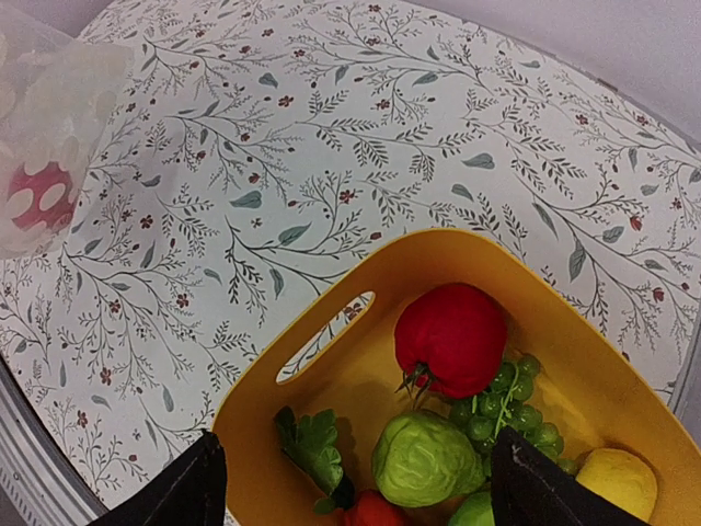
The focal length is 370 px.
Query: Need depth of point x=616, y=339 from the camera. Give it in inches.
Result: The distance from the camera to point x=616, y=339 is 10.6in.
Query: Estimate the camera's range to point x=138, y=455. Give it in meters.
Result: In this image, the depth of point x=138, y=455 is roughly 0.285m.
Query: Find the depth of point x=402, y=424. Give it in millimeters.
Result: Looking through the camera, point x=402, y=424 is about 226mm away.
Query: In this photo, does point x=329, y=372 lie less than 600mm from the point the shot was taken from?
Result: yep
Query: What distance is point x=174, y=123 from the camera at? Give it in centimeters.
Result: Point x=174, y=123 sits 39.7cm from the camera.
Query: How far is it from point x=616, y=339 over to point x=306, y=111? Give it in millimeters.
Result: Straight-line distance, point x=616, y=339 to point x=306, y=111: 378mm.
